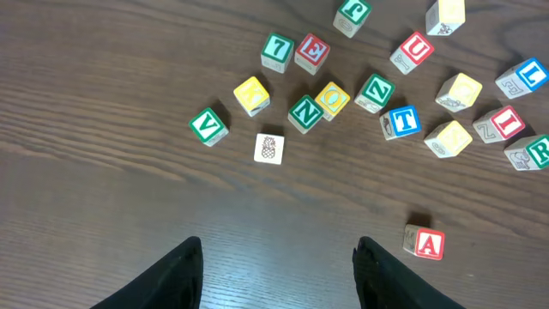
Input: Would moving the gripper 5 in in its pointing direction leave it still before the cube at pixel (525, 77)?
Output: Yes
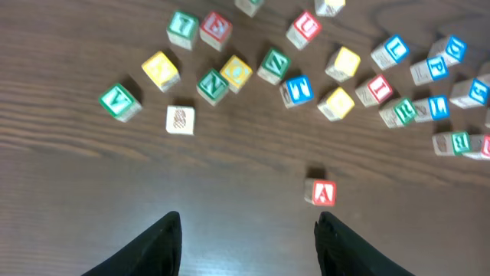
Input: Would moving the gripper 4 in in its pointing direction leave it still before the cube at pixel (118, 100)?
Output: Yes
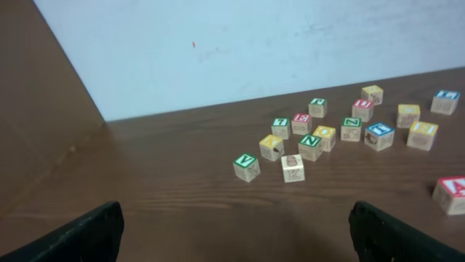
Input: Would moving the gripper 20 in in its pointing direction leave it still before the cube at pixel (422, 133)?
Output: No
